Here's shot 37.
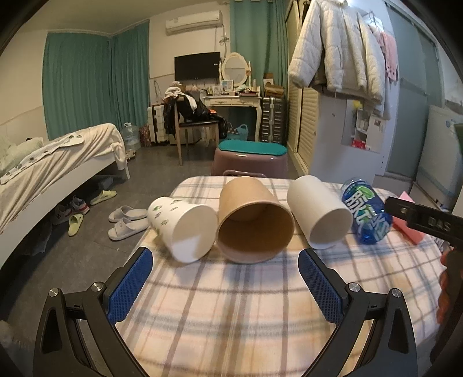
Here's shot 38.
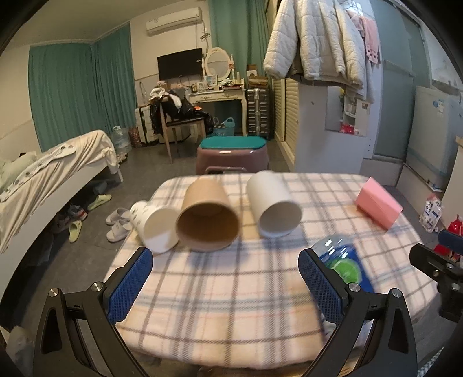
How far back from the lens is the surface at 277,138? 208 centimetres
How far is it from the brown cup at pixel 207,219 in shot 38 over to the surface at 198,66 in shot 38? 271 centimetres
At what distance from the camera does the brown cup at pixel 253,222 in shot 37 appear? 26 centimetres
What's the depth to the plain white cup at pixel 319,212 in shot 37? 19 centimetres
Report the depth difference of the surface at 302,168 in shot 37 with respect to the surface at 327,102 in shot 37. 57 centimetres
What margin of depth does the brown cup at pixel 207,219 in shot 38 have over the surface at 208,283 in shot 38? 9 centimetres
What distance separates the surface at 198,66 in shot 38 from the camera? 211 centimetres
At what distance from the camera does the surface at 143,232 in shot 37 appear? 98 centimetres
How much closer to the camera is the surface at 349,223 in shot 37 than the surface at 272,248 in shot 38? 6 centimetres
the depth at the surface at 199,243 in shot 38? 26 centimetres
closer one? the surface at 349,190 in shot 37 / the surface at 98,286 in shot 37 the surface at 98,286 in shot 37
